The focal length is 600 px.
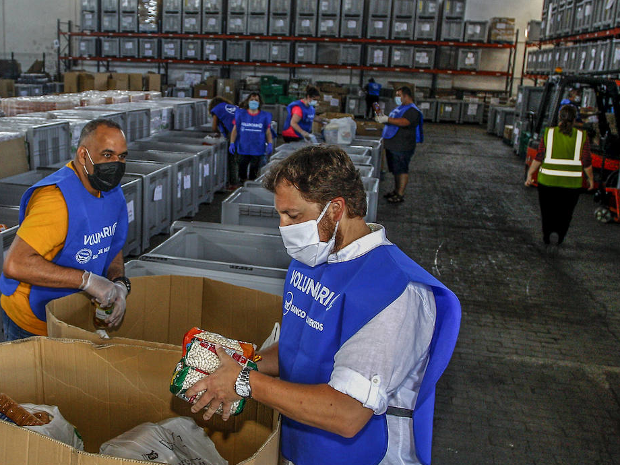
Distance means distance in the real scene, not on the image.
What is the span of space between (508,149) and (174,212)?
10751 mm

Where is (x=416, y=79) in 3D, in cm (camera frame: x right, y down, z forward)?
(354, -513, 2032)

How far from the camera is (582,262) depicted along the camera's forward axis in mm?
7102

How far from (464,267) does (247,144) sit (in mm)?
3763

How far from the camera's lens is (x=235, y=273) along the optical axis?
3135mm

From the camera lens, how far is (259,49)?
19.2 meters

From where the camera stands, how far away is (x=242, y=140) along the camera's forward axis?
886 cm

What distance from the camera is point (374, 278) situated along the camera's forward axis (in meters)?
1.53

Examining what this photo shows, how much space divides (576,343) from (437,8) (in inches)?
606

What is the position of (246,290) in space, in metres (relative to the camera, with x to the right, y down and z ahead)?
(-0.28, 0.25, 2.58)

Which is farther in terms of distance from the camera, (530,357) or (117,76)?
(117,76)

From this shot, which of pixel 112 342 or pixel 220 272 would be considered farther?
pixel 220 272

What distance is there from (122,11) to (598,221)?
16046mm

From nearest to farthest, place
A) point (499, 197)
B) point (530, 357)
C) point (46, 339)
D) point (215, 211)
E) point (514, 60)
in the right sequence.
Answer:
point (46, 339)
point (530, 357)
point (215, 211)
point (499, 197)
point (514, 60)

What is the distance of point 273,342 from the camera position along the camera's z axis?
7.08ft

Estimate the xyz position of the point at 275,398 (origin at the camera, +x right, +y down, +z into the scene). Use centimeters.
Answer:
(-9, 40, 148)

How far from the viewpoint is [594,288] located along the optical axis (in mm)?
6288

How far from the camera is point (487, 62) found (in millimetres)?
20029

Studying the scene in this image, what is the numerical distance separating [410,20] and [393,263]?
18365 mm

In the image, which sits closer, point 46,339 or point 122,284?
point 46,339

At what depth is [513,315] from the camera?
217 inches

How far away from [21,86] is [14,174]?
35.9 feet

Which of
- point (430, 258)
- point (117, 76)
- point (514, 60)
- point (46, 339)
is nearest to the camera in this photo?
point (46, 339)
